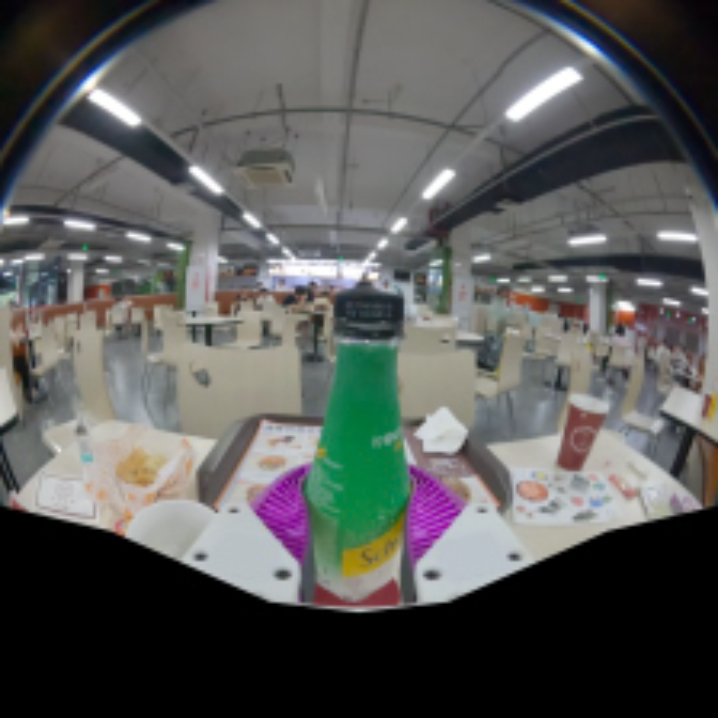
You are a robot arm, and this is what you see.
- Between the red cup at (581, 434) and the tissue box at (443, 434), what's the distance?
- about 26 centimeters
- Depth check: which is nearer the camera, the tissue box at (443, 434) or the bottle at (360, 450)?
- the bottle
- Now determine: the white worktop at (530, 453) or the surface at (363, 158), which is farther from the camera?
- the surface at (363, 158)
